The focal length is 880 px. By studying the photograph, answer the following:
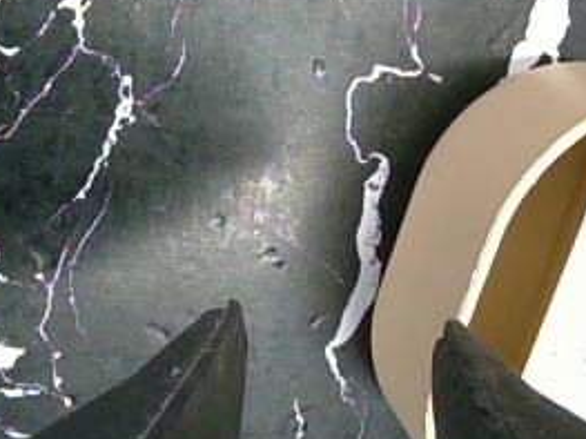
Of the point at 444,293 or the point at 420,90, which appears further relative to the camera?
the point at 420,90

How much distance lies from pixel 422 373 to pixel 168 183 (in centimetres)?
6.5

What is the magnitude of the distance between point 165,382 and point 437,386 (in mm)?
43

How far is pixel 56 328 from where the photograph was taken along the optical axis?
0.621ft

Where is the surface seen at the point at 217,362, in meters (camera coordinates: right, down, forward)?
(-0.010, 0.020, 0.122)

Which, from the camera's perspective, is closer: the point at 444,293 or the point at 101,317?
the point at 444,293

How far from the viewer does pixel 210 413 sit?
0.118 m

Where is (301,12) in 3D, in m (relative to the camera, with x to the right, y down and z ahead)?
(0.002, -0.042, 0.179)

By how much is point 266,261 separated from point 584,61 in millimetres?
88

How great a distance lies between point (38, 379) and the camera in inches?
7.56

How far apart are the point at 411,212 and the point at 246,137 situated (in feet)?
0.128

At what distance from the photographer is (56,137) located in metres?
0.175

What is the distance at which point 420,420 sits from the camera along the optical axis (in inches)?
7.12

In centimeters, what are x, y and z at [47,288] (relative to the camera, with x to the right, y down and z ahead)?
(-5.1, 1.4, 18.6)

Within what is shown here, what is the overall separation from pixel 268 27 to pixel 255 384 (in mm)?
84

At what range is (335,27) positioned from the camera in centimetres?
18.3

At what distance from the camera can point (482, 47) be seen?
0.193 m

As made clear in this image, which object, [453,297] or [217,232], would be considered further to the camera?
[217,232]

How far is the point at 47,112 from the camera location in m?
0.173

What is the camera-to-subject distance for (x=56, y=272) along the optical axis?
0.185 meters

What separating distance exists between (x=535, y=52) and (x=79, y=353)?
0.122m
